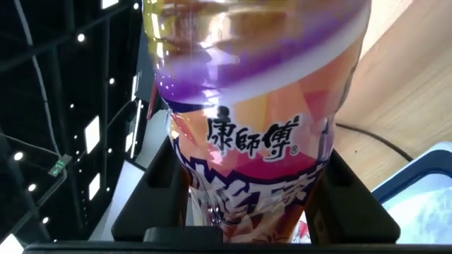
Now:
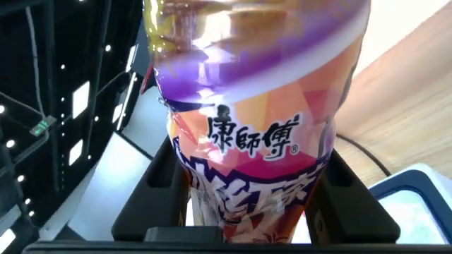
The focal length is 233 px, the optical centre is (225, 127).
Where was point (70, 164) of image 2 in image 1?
[90, 198]
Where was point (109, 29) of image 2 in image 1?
[110, 64]
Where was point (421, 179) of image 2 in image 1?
[448, 159]
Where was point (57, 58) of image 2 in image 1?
[65, 98]
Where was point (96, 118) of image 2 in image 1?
[109, 150]
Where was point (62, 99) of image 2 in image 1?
[75, 136]
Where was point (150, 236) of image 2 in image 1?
on the gripper
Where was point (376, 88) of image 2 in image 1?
[380, 73]
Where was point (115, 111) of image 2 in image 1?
[127, 141]
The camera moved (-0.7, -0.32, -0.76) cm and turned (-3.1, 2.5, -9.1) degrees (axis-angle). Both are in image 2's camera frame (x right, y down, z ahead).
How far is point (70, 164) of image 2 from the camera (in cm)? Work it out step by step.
Same point in image 1: (90, 198)
Lens distortion: small
Without the rotation = (90, 198) rotated by (3.1, -2.5, 9.1) degrees = (69, 163)
Shift in x = 69 - 70 = -1 px, too small to triangulate
Depth by eye ~ 451.9 cm
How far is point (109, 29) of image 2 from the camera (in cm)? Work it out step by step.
Same point in image 1: (110, 64)
Lens distortion: small
Without the rotation = (110, 64) rotated by (3.1, -2.5, 9.1) degrees = (108, 30)
Shift in x = 108 - 109 = -1 px, too small to triangulate
Depth by eye ~ 384.5 cm
